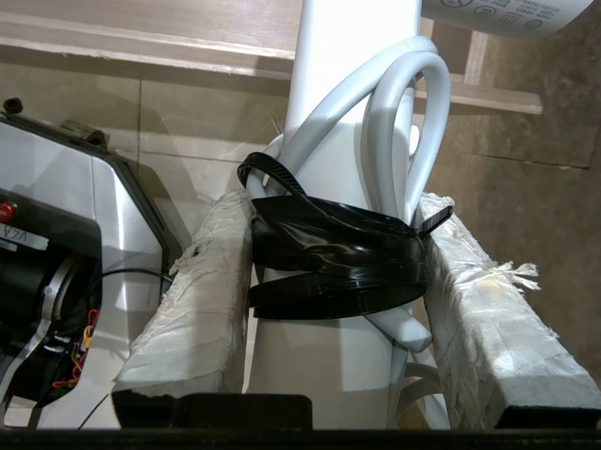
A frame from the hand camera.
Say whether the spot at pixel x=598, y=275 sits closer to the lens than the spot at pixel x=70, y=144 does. yes
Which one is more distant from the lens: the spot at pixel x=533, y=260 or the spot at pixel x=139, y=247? spot at pixel x=139, y=247
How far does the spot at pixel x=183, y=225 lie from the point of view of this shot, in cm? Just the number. 81.0
